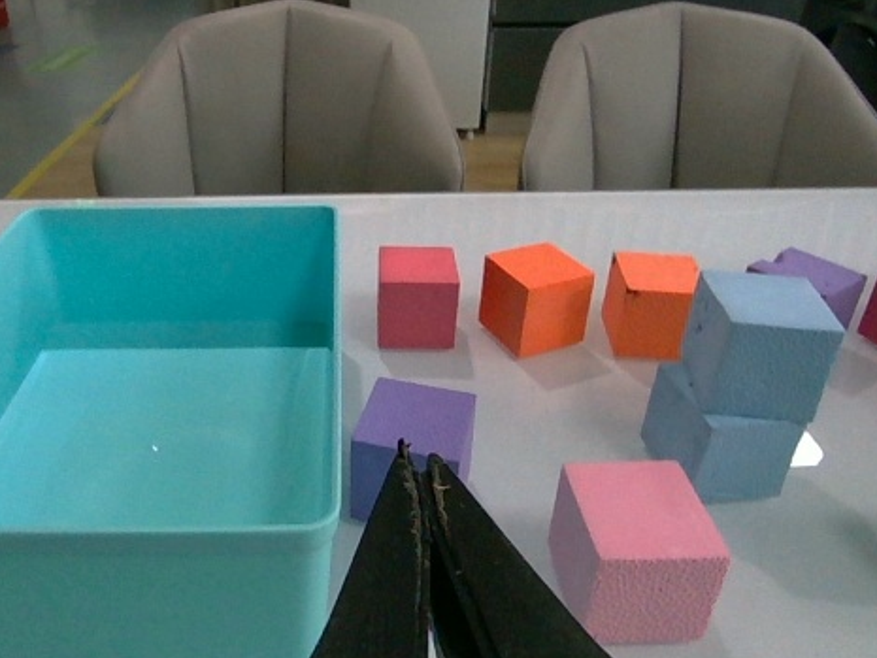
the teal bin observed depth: 46.1 cm
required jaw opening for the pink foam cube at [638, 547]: 8.8 cm
